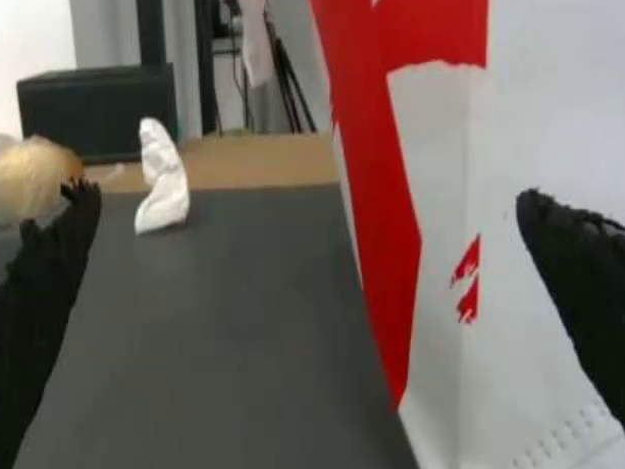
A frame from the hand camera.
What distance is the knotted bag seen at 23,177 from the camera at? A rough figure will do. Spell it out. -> forty-four centimetres
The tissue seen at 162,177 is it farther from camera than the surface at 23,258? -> yes
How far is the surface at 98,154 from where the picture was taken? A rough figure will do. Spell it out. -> sixty-five centimetres
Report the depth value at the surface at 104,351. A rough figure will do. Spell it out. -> thirty-one centimetres
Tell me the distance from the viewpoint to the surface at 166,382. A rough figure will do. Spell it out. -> twenty-nine centimetres
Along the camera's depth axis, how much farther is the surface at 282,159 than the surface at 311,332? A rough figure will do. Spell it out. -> thirty-four centimetres
